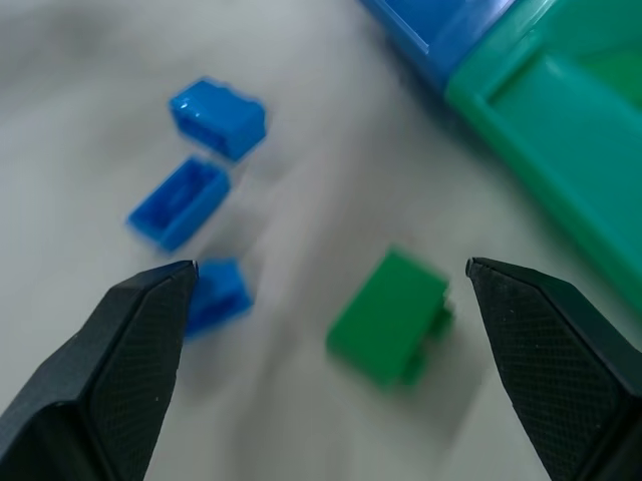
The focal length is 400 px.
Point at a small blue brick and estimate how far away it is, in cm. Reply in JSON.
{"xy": [215, 115], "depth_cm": 14.6}
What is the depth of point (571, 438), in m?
0.063
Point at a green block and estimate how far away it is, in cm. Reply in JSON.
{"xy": [397, 311], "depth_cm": 10.2}
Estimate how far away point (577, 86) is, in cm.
10.1
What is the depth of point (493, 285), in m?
0.090
